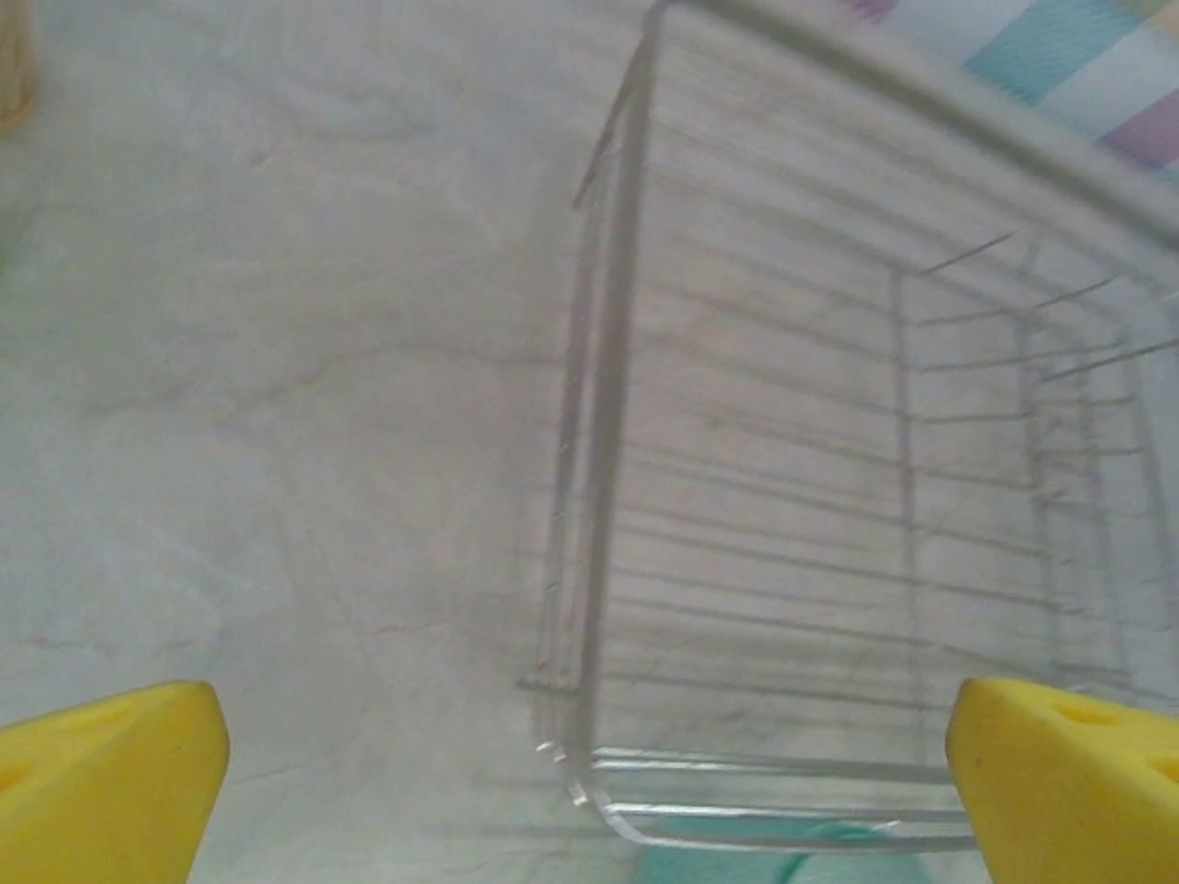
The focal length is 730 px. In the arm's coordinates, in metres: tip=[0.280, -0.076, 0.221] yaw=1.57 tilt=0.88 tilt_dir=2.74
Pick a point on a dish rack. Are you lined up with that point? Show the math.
Dish rack: pixel (857, 483)
Going straight down, the gripper lands at: (346, 706)
Gap right in the picture ≈ 0.261 m
Gap up in the picture ≈ 0.114 m
Picture right, in the arm's axes = (cos(yaw), sin(yaw)) = (cos(1.57), sin(1.57)) = (0.001, 1.000)
Picture up, in the arm's axes = (-sin(yaw), cos(yaw)) = (-1.000, 0.001)
Move = gap right × picture right + gap up × picture up = 0.261 × (0.001, 1.000) + 0.114 × (-1.000, 0.001) = (-0.114, 0.261) m
Target = tip + move = (0.280, -0.076) + (-0.114, 0.261) = (0.166, 0.185) m
Length of the move = √((-0.114)² + 0.261²) = 0.285 m
Lined up (within 0.02 m)? 0.285 ≥ 0.02, so no
